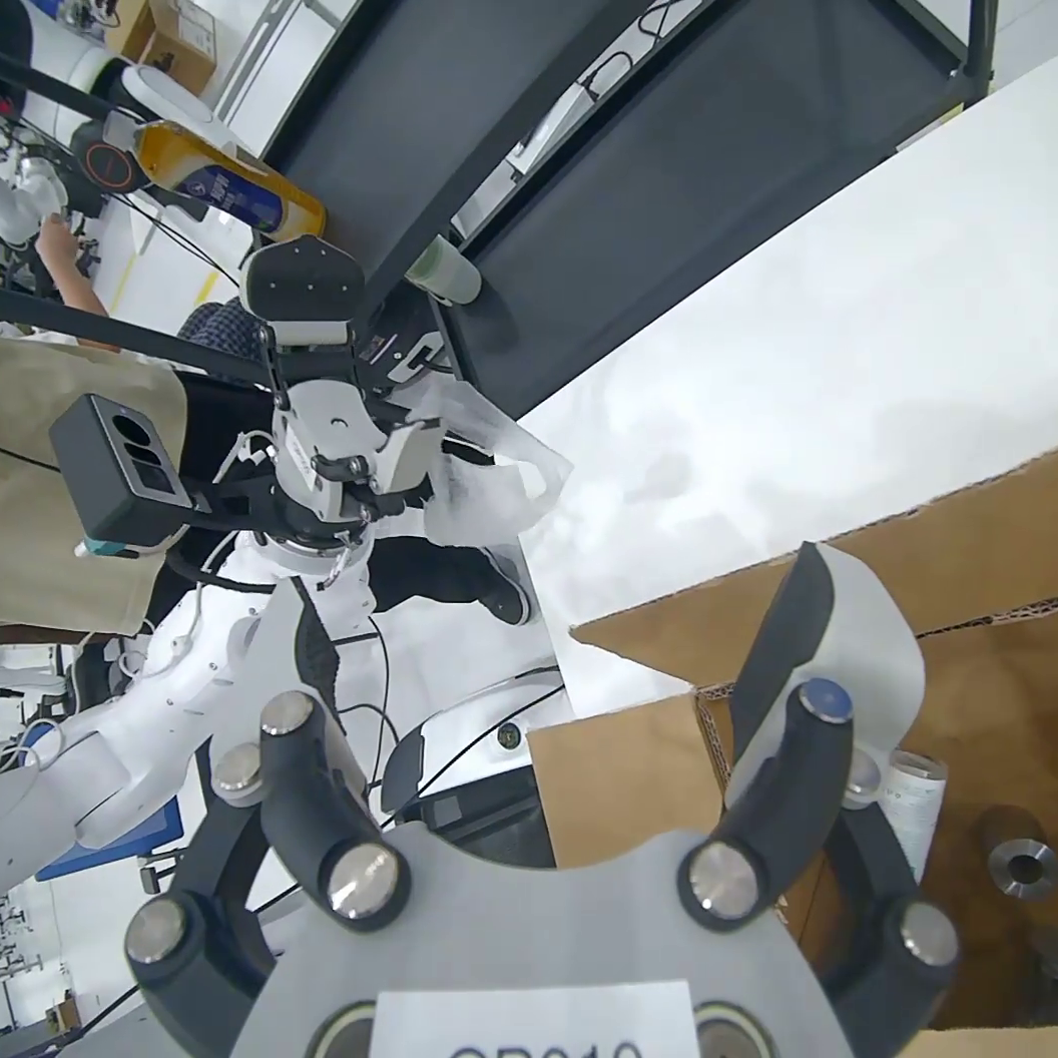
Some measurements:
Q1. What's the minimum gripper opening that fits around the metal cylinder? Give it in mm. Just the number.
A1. 39

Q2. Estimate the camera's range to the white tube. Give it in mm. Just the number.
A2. 304

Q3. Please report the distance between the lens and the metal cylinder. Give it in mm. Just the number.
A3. 284

